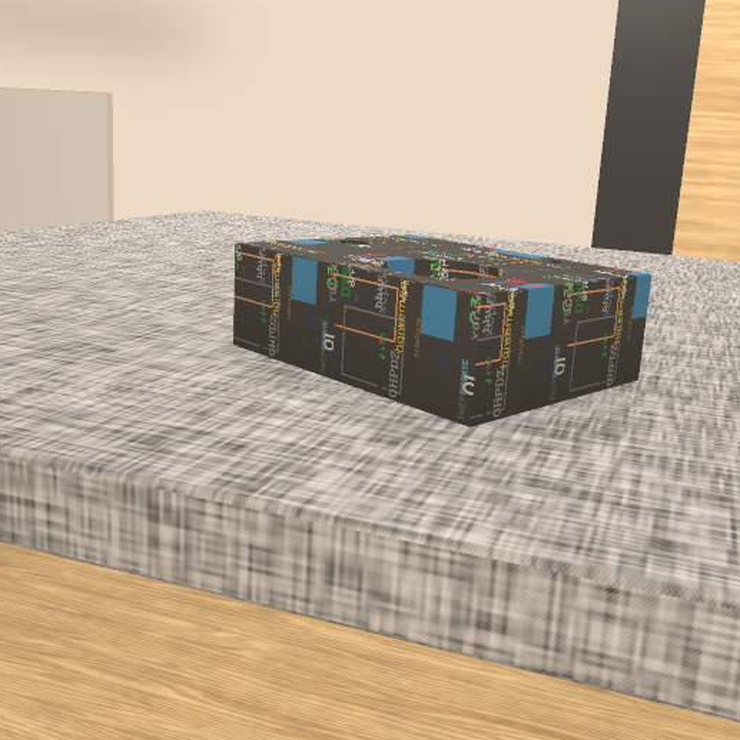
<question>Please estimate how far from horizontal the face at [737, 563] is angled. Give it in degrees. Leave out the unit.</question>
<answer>0</answer>
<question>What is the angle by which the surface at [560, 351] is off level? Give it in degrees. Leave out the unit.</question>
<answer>90</answer>
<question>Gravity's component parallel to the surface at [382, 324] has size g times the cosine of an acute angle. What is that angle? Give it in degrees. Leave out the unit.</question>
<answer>0</answer>
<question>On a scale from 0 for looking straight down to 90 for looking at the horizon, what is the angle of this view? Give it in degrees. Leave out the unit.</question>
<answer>75</answer>
